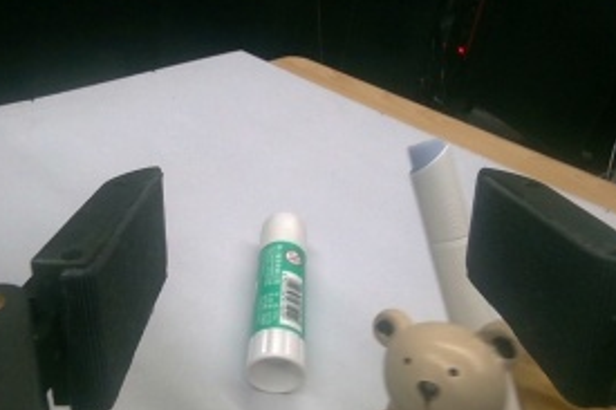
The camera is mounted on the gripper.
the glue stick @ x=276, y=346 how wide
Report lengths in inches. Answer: 0.9 inches
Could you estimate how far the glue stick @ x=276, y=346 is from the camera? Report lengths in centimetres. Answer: 19.9 centimetres
